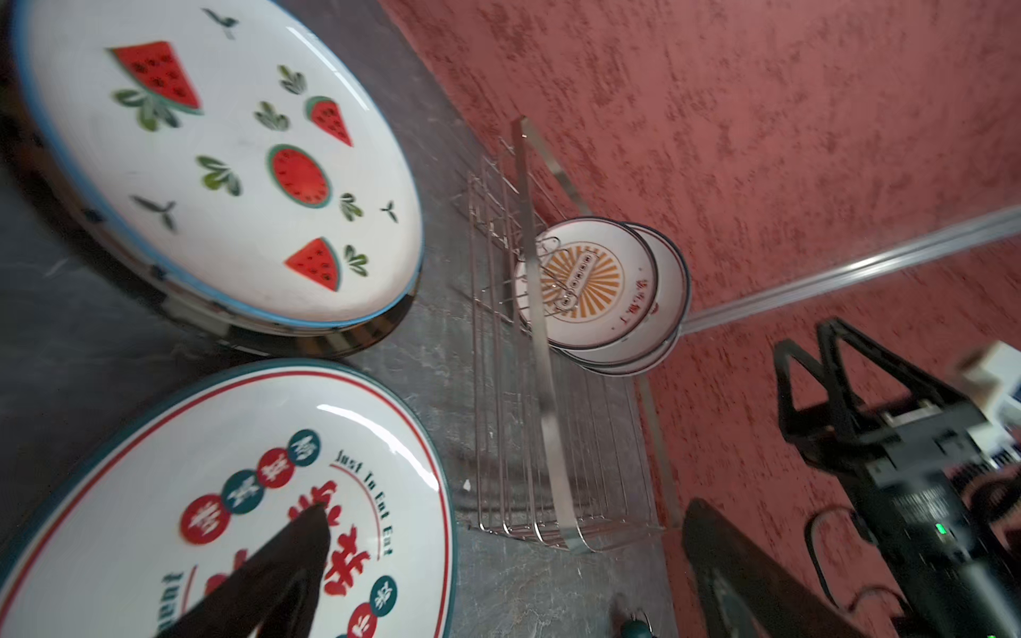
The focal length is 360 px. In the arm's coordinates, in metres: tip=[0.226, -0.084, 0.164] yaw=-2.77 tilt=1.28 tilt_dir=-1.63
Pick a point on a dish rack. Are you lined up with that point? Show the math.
Dish rack: at (561, 459)
Where the gripper would land if lowered straight down: (255, 546)
Error right in the picture ~ 0.133 m
Error up in the picture ~ 0.047 m
Picture right, in the arm's axes = (cos(yaw), sin(yaw)) = (cos(-2.77), sin(-2.77)) = (-0.932, -0.363)
Picture up, in the arm's axes = (-sin(yaw), cos(yaw)) = (0.363, -0.932)
Move = error right * picture right + error up * picture up = 0.133 * (-0.932, -0.363) + 0.047 * (0.363, -0.932) = (-0.107, -0.092) m
New position = tip + move = (0.226, -0.084) + (-0.107, -0.092) = (0.119, -0.176) m
Length of the move = sqrt((-0.107)**2 + (-0.092)**2) = 0.141 m
Lined up (within 0.02 m)? 0.141 >= 0.02, so no
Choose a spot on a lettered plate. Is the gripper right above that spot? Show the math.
Lettered plate: at (601, 277)
Where the gripper would land if lowered straight down: (255, 546)
Error right in the picture ~ 0.272 m
Error up in the picture ~ 0.280 m
Picture right, in the arm's axes = (cos(yaw), sin(yaw)) = (cos(-2.77), sin(-2.77)) = (-0.932, -0.363)
Picture up, in the arm's axes = (-sin(yaw), cos(yaw)) = (0.363, -0.932)
Move = error right * picture right + error up * picture up = 0.272 * (-0.932, -0.363) + 0.280 * (0.363, -0.932) = (-0.152, -0.360) m
New position = tip + move = (0.226, -0.084) + (-0.152, -0.360) = (0.074, -0.444) m
Length of the move = sqrt((-0.152)**2 + (-0.360)**2) = 0.391 m
Lined up (within 0.02 m)? 0.391 >= 0.02, so no
